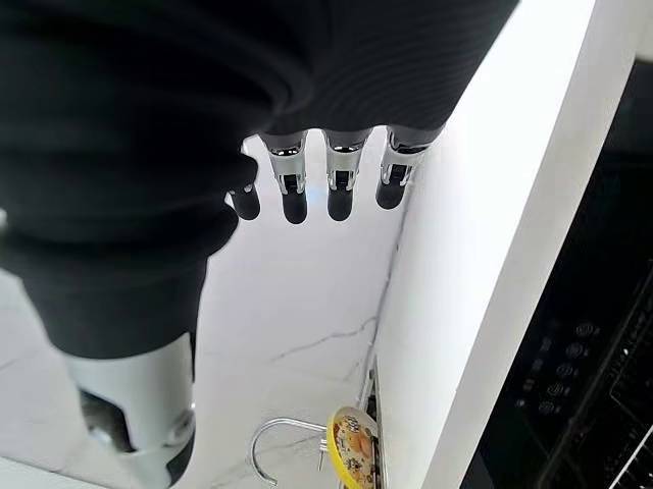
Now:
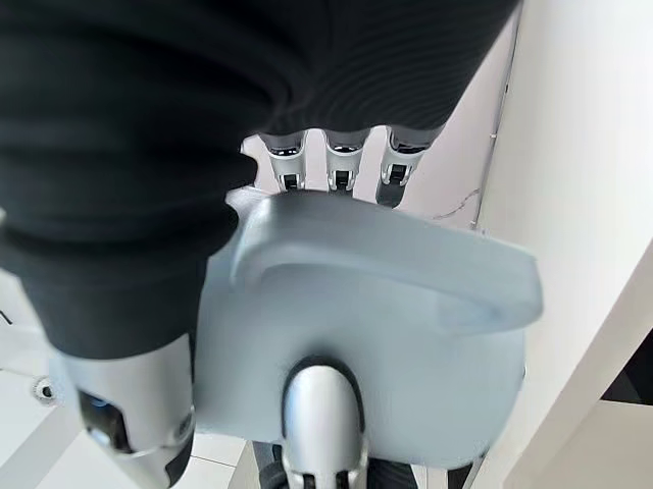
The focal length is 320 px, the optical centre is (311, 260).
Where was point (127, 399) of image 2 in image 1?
on the gripper
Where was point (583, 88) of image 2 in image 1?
[429, 254]
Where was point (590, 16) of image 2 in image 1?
[437, 206]
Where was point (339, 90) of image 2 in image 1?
on the gripper
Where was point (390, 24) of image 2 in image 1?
on the gripper
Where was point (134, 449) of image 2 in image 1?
on the gripper
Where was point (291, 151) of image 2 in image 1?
on the gripper
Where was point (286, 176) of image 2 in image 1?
on the gripper
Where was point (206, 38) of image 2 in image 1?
on the gripper
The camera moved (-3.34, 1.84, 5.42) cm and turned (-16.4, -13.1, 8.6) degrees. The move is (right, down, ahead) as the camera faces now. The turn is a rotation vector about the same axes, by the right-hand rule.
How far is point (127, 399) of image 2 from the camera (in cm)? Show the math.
Match in image 1: it moves with the camera, so can't triangulate
Estimated depth ≈ 7.1 cm
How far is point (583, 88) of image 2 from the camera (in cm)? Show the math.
Match in image 1: (429, 254)
Lens distortion: small
Without the rotation = (429, 254) rotated by (16.4, 13.1, -8.6) degrees = (522, 124)
Shift in x = 522 - 583 = -61 px
Pixels from centre = 522 - 311 = 211 px
Depth = (focal length * move right - pixels from centre * move ahead) / shift = (320 * (-3.34) - 211 * 5.42) / (-61) = (-1068.8 - 1143.62) / (-61) = -2212.42 / (-61) = 36.3 cm
